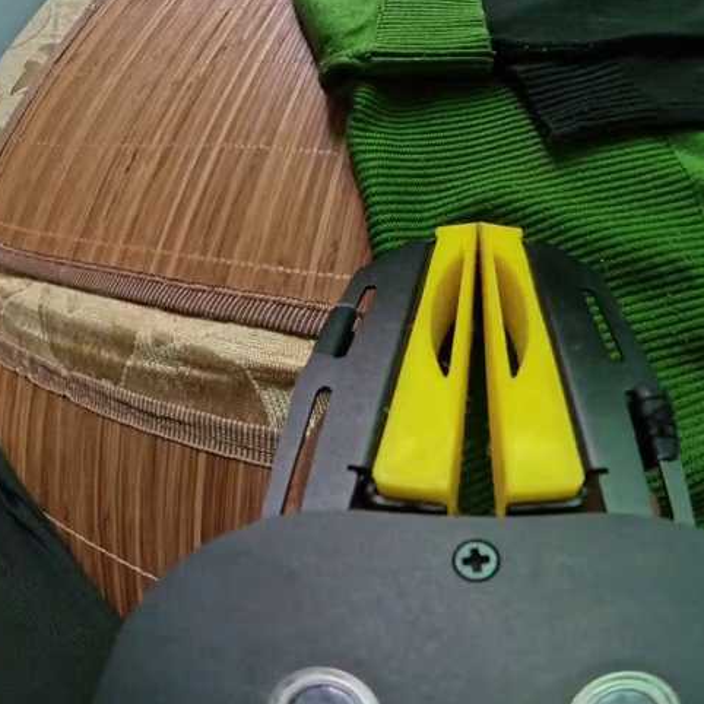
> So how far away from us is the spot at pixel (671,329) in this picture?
136 millimetres.
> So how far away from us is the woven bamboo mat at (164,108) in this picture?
230 millimetres.
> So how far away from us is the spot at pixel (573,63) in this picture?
163 millimetres.
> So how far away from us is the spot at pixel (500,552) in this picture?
53 millimetres.
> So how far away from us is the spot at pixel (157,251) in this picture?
207 millimetres.
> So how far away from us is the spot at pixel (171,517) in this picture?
190 millimetres.
